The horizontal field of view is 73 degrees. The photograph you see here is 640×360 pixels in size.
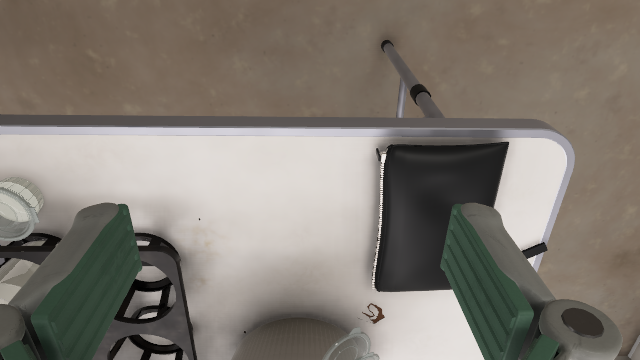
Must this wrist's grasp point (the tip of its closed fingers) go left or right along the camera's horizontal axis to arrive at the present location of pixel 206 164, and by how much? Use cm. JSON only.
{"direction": "left", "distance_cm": 10.1}

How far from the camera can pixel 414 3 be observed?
1005 millimetres

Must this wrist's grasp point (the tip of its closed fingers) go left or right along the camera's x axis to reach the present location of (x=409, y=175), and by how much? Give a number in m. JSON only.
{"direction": "right", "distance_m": 0.090}

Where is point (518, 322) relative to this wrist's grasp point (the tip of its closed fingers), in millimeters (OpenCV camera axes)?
(52, 14, -41)

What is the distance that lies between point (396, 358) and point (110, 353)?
0.347 metres

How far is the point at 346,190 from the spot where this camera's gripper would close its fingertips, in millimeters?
301

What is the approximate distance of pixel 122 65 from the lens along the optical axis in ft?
3.461

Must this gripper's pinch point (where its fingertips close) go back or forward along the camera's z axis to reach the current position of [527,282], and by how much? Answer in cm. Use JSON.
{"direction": "back", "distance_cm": 3.5}

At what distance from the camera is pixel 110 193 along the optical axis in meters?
0.427

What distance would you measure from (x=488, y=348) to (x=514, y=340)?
1.2cm

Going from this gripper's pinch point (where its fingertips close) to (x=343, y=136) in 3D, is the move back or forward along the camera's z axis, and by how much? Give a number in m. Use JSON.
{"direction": "forward", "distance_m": 0.269}

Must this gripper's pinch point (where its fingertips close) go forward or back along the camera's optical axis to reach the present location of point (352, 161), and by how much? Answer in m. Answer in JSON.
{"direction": "forward", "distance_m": 0.283}

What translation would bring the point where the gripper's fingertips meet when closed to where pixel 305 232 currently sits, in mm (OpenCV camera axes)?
(-7, 39, 323)

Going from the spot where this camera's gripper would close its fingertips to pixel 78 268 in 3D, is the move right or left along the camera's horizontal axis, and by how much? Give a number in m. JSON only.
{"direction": "left", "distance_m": 0.049}

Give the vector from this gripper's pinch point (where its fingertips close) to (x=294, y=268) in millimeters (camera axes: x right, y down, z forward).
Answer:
(-20, 82, 347)

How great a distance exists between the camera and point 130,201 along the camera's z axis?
432 mm

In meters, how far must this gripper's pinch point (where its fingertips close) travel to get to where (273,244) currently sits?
0.336

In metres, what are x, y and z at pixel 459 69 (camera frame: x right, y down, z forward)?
(0.352, -0.279, 1.086)

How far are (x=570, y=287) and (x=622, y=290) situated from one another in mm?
190

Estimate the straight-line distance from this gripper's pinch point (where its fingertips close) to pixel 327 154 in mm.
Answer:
282
